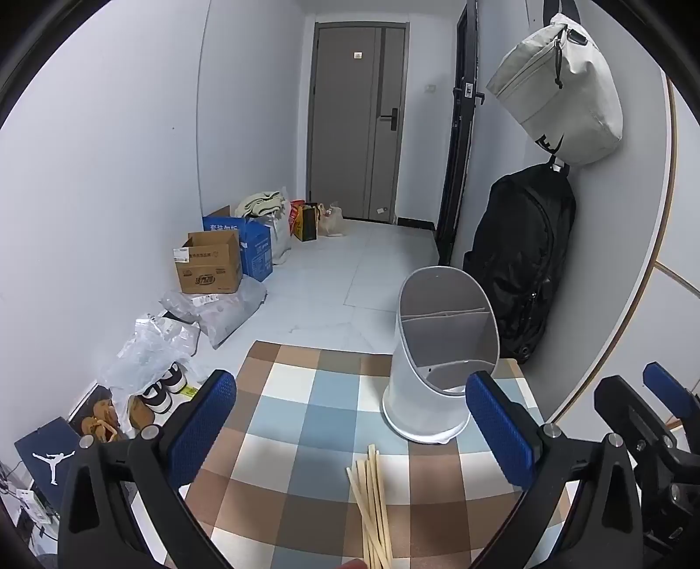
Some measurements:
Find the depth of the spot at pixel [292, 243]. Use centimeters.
183.9cm
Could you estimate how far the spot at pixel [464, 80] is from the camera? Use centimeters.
61.5cm
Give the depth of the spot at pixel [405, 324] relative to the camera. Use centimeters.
24.7cm
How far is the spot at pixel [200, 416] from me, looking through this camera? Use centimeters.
7.3cm
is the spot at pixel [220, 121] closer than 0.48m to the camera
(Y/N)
N
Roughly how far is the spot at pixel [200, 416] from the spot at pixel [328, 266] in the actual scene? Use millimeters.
1529mm
